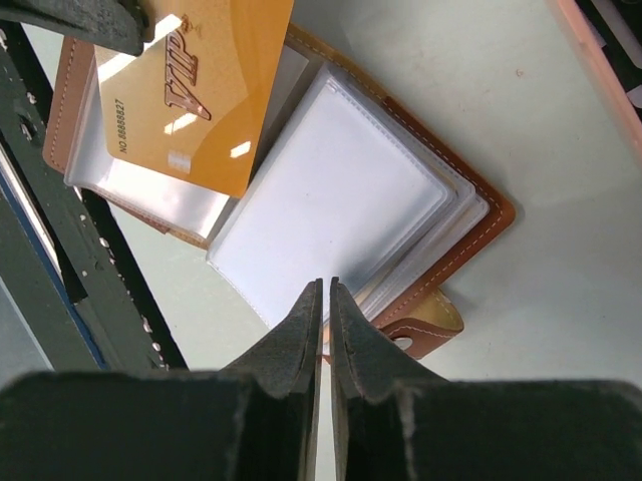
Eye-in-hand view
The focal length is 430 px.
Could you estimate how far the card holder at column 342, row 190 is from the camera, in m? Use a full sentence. In this image, the depth of the card holder at column 342, row 190 is roughly 0.142 meters.
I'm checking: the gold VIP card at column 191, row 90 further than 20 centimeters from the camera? No.
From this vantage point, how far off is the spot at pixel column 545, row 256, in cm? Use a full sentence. The camera is separated from the spot at pixel column 545, row 256 by 14.0 centimeters.
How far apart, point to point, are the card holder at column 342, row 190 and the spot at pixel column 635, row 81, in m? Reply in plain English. Straight-line distance, the card holder at column 342, row 190 to the spot at pixel column 635, row 81: 0.083 meters.
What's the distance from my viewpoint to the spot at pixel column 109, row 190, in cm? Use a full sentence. The spot at pixel column 109, row 190 lies at roughly 17.7 centimeters from the camera.
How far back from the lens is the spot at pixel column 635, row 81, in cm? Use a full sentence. From where the picture was taken, the spot at pixel column 635, row 81 is about 10.2 centimeters away.
